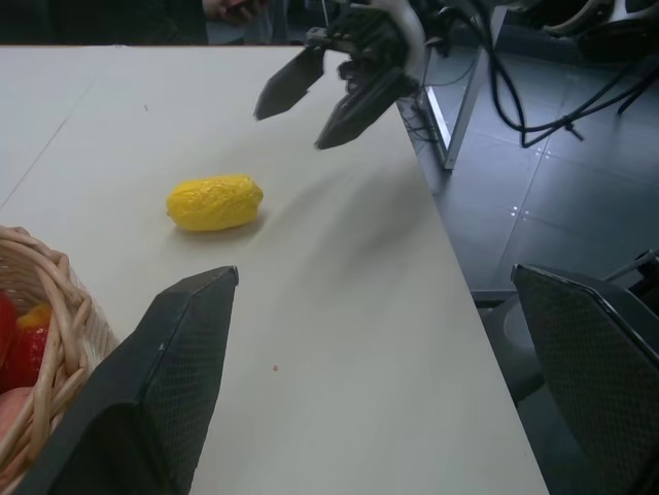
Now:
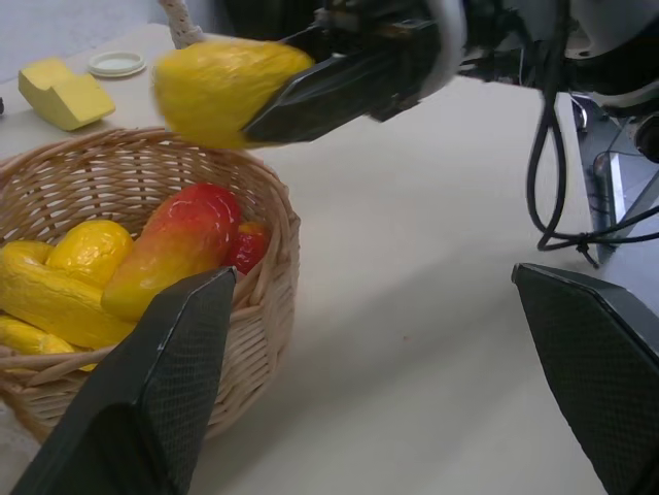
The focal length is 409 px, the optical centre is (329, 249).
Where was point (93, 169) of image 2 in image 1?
out of view
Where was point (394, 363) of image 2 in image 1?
[269, 395]
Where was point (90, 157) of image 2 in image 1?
out of view
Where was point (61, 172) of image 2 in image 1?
out of view
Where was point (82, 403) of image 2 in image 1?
on the gripper
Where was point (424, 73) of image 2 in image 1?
moved
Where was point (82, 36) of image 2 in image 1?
out of view
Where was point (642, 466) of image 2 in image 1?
on the gripper
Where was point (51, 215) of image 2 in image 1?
out of view
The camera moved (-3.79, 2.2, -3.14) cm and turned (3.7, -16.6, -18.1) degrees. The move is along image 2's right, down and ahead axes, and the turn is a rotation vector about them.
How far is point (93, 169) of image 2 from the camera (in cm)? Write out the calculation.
In image 1: out of view, so can't triangulate
Depth ≈ 29.0 cm
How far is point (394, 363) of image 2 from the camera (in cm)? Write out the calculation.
In image 1: (269, 395)
Lens distortion: small
Corrected for the turn = (269, 395) rotated by (-3.7, 16.6, 18.1) degrees = (339, 415)
Shift in x = 339 - 394 = -55 px
Pixels from centre = 339 - 329 = 10 px
Depth = (focal length · move right - pixels from centre · move ahead) / shift = (409 · (-3.79) - 10 · (-3.14)) / (-55) = (-1550.11 - (-31.4)) / (-55) = -1518.71 / (-55) = 27.6 cm
